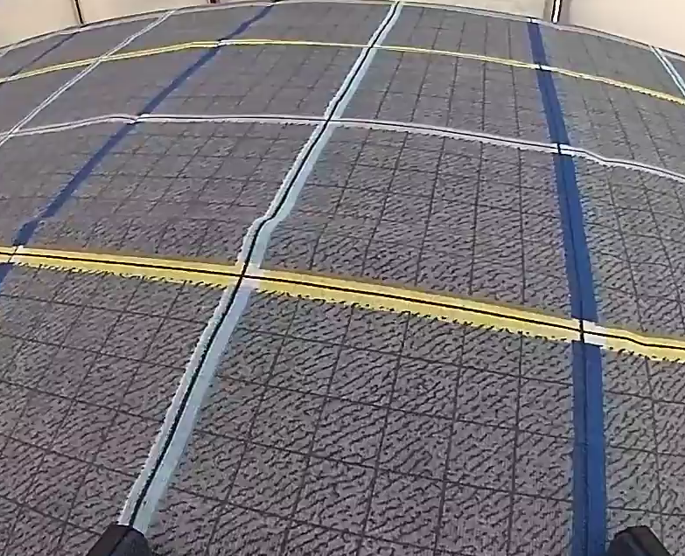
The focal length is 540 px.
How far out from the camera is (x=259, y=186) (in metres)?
0.207

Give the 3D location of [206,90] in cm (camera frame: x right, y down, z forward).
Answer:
(-7.6, -10.7, 28.5)

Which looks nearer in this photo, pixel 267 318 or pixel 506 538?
pixel 506 538

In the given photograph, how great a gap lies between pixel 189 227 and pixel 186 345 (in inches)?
2.23

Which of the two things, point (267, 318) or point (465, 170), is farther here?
point (465, 170)

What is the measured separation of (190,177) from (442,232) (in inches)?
4.20

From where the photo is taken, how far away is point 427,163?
214 millimetres

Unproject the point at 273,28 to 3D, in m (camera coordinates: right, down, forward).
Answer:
(-0.052, -0.185, 0.364)

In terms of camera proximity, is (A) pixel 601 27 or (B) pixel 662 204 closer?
(B) pixel 662 204

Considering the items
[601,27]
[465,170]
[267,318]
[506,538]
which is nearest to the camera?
[506,538]

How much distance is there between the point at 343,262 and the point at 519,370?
0.214ft

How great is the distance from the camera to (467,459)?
0.120m

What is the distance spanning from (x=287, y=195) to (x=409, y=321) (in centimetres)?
7.7

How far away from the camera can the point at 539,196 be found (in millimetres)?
197

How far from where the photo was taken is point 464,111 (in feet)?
0.820

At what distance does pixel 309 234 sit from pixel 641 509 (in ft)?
0.435

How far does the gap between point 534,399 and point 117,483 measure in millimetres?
110

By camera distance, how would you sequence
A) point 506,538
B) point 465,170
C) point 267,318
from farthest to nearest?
1. point 465,170
2. point 267,318
3. point 506,538

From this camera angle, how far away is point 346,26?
1.175 ft

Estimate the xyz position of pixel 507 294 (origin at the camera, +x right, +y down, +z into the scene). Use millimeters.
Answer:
(50, 4, 159)

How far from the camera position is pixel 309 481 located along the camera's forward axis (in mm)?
119

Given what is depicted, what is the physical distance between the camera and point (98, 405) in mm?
137

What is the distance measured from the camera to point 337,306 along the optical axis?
15.8 cm
